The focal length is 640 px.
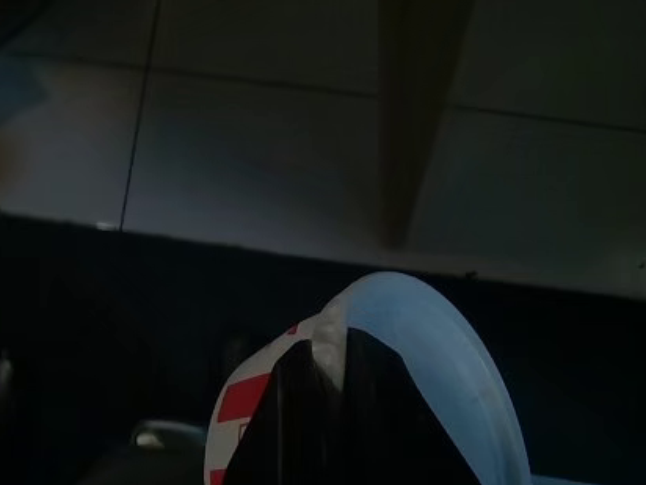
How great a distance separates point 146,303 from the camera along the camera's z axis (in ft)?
1.841

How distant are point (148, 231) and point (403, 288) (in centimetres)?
45.9

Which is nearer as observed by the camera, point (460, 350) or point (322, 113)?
point (460, 350)

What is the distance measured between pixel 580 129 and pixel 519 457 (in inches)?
19.00

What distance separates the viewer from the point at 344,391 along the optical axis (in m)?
0.089

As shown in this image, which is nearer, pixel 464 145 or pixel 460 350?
pixel 460 350

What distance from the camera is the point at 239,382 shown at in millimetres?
138

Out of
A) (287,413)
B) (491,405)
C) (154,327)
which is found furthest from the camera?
(154,327)

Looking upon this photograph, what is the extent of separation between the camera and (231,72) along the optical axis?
23.08 inches

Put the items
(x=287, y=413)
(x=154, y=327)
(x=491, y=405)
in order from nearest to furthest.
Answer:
(x=287, y=413)
(x=491, y=405)
(x=154, y=327)

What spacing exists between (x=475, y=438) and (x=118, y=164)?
1.575 feet

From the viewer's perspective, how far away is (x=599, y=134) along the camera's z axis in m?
0.594

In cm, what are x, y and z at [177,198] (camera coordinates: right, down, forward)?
(-13.3, -4.0, 57.5)

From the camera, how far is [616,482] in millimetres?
561

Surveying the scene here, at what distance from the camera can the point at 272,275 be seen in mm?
566

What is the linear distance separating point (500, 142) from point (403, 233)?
0.121 metres

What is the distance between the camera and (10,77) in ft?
1.883

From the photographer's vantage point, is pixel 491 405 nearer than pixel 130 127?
Yes

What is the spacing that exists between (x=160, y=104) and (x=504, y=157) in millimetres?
318

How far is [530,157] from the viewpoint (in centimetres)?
58.6

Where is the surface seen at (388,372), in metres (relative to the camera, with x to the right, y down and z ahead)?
(0.009, 0.018, 0.091)

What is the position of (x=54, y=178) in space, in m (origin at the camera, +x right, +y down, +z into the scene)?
(-0.250, -0.060, 0.574)

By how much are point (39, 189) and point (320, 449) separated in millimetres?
564
